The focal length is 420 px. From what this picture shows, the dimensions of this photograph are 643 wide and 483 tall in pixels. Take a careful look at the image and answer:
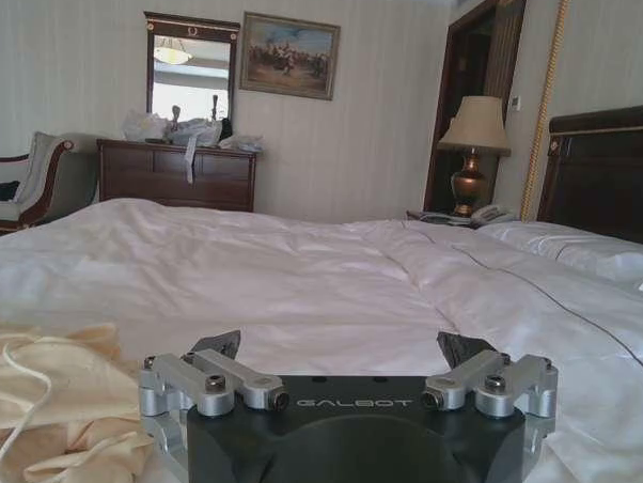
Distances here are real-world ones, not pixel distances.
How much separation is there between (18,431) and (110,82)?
3.798m

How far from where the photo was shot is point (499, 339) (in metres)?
0.610

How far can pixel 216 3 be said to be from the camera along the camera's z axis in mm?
3417

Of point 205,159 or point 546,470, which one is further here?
point 205,159

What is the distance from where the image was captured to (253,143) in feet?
10.622

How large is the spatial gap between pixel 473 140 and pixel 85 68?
3098mm

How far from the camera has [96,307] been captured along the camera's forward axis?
0.684m

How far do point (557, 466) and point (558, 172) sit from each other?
78.43 inches

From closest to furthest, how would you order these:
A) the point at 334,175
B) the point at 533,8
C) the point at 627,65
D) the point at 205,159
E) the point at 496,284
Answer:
the point at 496,284, the point at 627,65, the point at 533,8, the point at 205,159, the point at 334,175

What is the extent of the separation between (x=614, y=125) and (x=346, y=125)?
7.587 ft

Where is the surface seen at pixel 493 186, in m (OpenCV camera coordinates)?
(1.132, -0.361, 2.742)

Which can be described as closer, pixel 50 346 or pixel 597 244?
pixel 50 346

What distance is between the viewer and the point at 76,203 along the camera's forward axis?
10.835 ft

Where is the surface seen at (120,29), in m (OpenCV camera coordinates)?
(-1.640, -1.729, 3.371)

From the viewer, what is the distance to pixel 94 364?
0.369 m

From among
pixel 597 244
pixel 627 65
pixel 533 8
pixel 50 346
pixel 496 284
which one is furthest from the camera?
pixel 533 8

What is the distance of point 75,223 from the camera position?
1270 millimetres

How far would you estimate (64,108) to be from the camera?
3.443 meters

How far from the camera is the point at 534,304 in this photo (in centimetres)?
72.5

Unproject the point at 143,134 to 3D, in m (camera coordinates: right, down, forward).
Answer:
(-1.377, -0.832, 3.218)

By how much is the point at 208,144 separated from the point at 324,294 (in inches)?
105.46

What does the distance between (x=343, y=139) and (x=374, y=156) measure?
0.325 m

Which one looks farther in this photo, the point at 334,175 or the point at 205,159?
the point at 334,175
